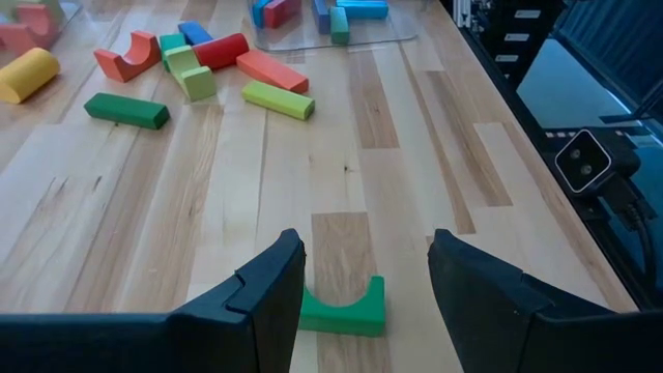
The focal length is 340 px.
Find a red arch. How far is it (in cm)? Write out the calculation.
Location: (127, 57)
Endpoints: (103, 70), (158, 42)
Size in pixels = sqrt((158 - 103)**2 + (70 - 42)**2) = 62 px
Physical size ~ 6.8 cm
Depth = focal length * physical size / size in pixels = 340 * 6.8 / 62 = 37.3 cm
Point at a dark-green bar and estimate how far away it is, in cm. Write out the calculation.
Location: (127, 110)
Endpoints: (86, 103), (168, 118)
Size in pixels = sqrt((168 - 86)**2 + (118 - 103)**2) = 83 px
Physical size ~ 7.9 cm
Depth = focal length * physical size / size in pixels = 340 * 7.9 / 83 = 32.4 cm
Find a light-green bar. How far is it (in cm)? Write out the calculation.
Location: (277, 101)
Endpoints: (244, 89), (313, 111)
Size in pixels = sqrt((313 - 244)**2 + (111 - 89)**2) = 72 px
Physical size ~ 7.9 cm
Depth = focal length * physical size / size in pixels = 340 * 7.9 / 72 = 37.3 cm
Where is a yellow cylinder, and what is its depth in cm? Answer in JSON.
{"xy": [29, 76], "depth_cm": 33.9}
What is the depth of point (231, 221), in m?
0.27
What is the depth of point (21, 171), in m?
0.29
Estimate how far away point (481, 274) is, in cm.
7.3
